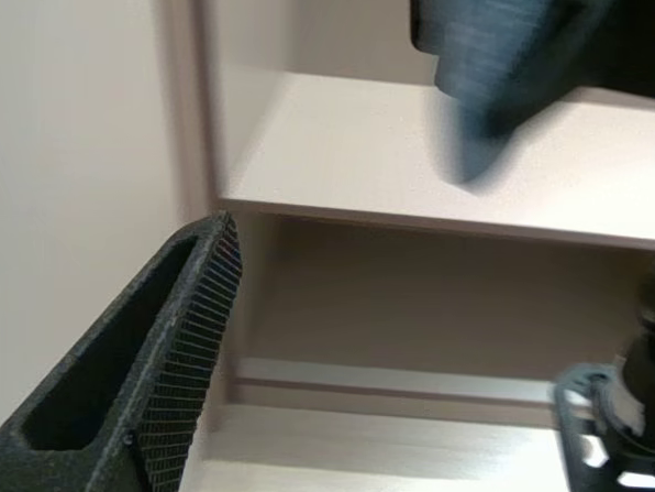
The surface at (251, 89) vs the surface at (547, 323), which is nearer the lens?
The surface at (251, 89) is closer.
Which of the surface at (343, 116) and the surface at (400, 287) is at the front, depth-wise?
The surface at (343, 116) is the nearer one.
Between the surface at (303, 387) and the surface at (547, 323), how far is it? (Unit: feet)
Roughly 1.6 ft.
